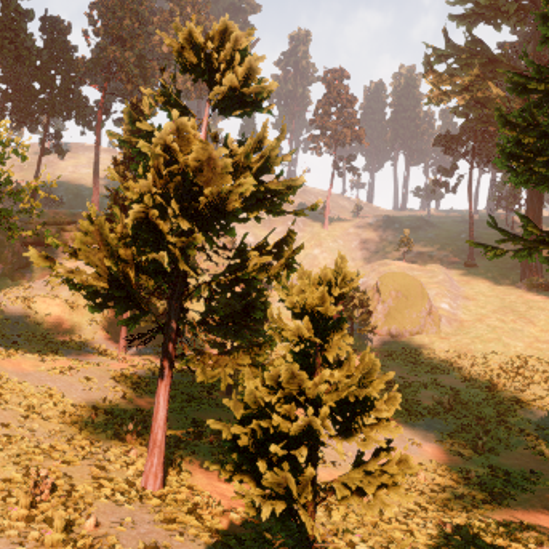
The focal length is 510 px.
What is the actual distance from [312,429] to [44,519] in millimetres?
8635

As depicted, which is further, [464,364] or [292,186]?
[464,364]

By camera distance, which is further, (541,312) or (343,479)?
(541,312)

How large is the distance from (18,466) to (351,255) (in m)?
61.4

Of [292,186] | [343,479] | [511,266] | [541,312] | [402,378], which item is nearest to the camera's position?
[343,479]

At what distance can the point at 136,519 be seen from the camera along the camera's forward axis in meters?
12.5

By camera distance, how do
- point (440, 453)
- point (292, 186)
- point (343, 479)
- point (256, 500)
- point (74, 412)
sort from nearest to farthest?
point (256, 500) < point (343, 479) < point (292, 186) < point (74, 412) < point (440, 453)

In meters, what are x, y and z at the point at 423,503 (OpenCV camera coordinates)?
(4.84, 7.62, 18.45)

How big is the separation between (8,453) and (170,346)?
228 inches

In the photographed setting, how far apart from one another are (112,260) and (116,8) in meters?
52.9

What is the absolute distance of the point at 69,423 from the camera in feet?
57.8

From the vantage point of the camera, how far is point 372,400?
850 cm

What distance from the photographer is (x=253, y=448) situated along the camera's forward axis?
775 cm

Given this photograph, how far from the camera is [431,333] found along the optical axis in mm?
40851

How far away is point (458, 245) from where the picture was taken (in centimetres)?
6914

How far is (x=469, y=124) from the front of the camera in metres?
64.9

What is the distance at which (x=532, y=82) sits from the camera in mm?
16744

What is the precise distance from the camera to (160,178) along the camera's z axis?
13.0m

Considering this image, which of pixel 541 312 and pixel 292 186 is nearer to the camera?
pixel 292 186

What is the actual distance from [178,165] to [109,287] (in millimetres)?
3719

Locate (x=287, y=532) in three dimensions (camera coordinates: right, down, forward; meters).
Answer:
(0.21, 6.36, 13.28)

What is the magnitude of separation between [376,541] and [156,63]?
206 feet

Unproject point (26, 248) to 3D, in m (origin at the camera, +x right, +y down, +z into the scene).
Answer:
(-23.06, -2.43, 44.85)
